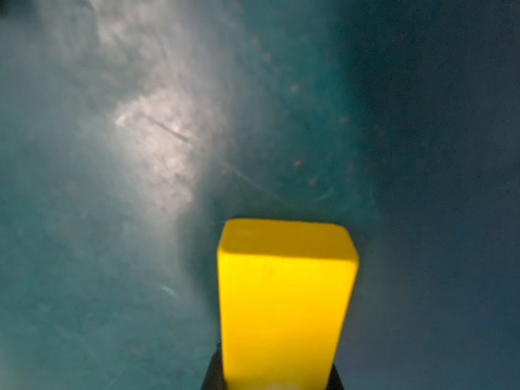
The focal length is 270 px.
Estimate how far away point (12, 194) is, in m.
0.066
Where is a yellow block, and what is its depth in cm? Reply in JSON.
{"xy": [286, 263], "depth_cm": 5.6}
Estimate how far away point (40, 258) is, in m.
0.076
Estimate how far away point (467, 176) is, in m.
0.061
